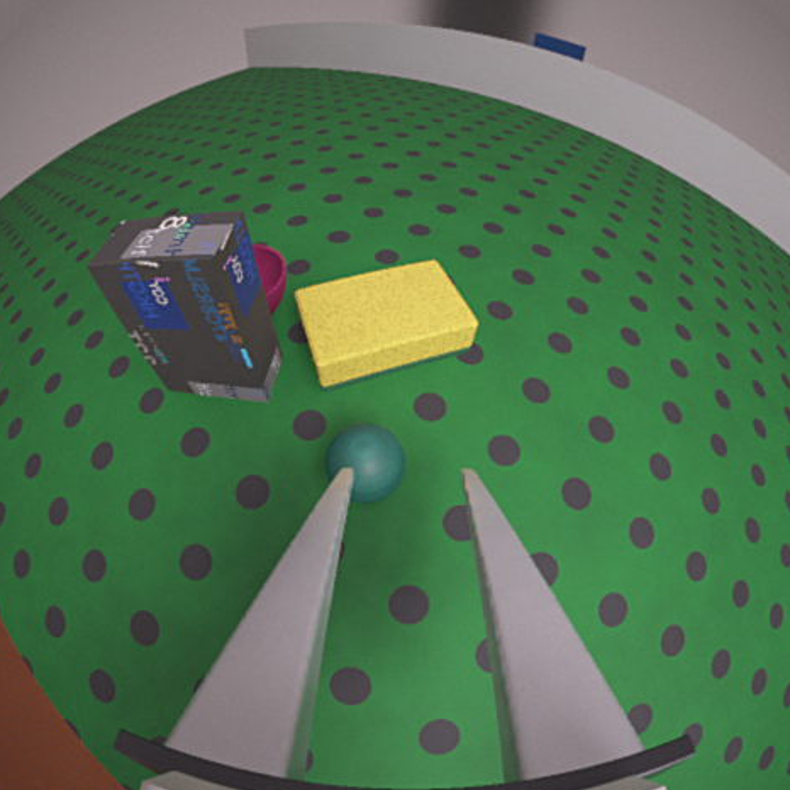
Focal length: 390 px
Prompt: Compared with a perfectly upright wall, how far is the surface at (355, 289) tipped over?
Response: 90 degrees

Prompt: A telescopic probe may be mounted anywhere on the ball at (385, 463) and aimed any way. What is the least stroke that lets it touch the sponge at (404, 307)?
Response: 4.2 cm

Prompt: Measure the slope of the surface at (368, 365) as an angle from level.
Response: 89 degrees

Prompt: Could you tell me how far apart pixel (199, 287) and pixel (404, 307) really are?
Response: 13.3 cm

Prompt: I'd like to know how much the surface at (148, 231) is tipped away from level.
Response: 0 degrees

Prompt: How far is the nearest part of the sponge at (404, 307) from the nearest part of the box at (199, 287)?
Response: 1.9 cm

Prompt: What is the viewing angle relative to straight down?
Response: 32 degrees

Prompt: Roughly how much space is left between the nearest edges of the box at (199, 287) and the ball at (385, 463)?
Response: 6.0 cm

